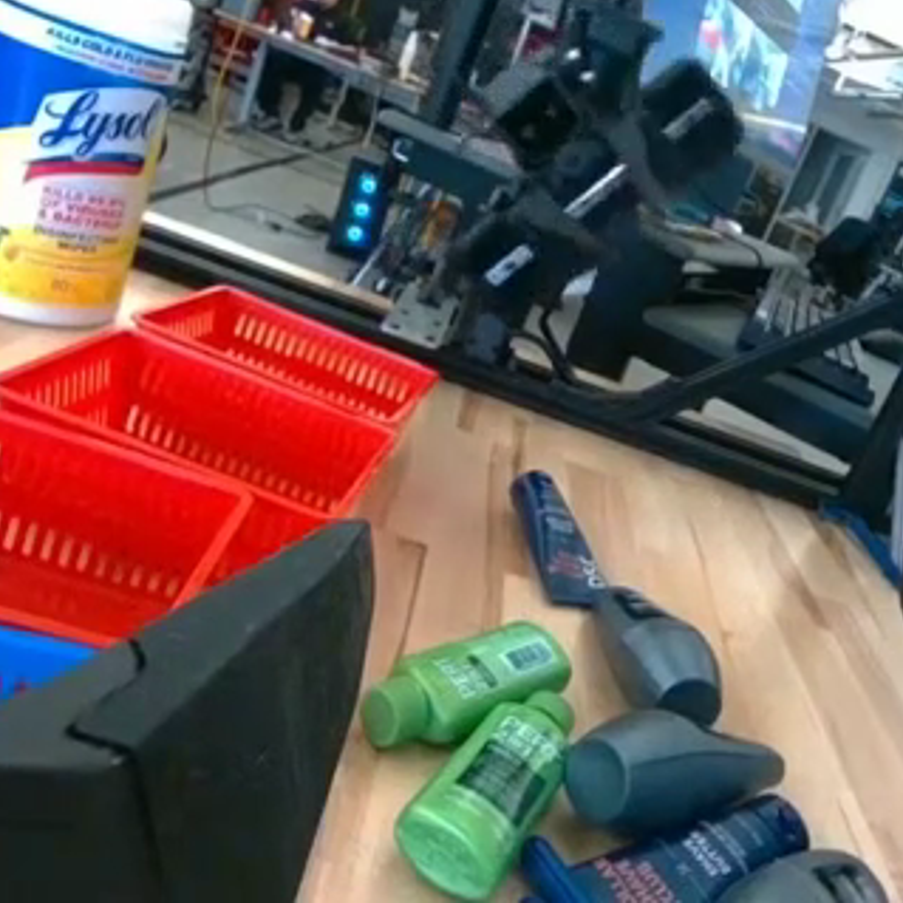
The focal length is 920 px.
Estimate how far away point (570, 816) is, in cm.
32.2
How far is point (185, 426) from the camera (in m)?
0.450
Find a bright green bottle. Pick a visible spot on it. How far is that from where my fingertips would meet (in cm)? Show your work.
Where the fingertips would meet: at (644, 561), depth ≈ 11.0 cm
Bright green bottle: at (468, 819), depth ≈ 27.1 cm
Forward = object depth - fingertip depth = 27.1 - 11.0 = 16.1 cm
Right of the fingertips ≈ -3.7 cm
Down from the fingertips ≈ 10.5 cm
Total distance = √(forward² + right² + down²) = √(16.1² + (-3.7)² + 10.5²) = 19.6 cm
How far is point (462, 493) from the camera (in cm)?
51.7
